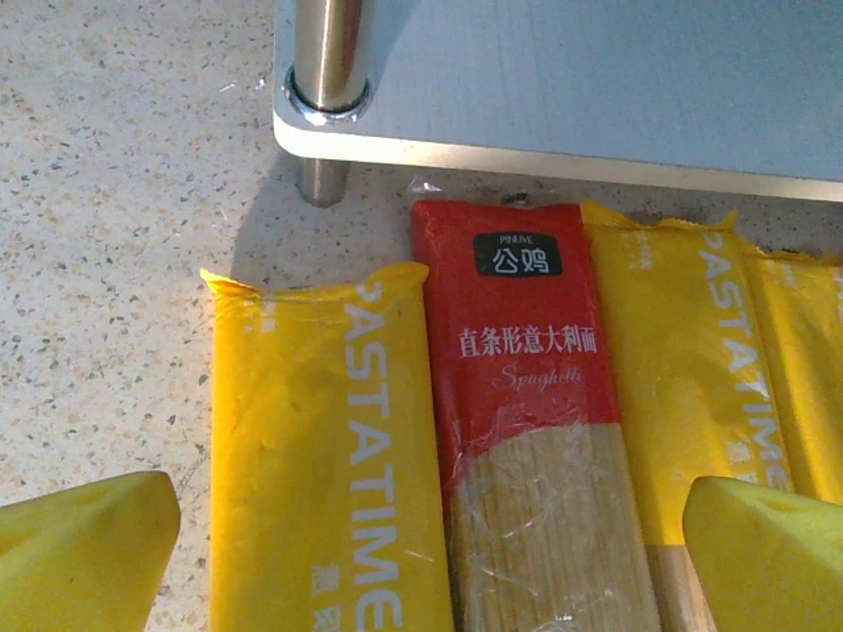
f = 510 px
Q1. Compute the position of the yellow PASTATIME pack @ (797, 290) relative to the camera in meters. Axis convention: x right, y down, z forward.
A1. (0.191, -0.013, 0.258)

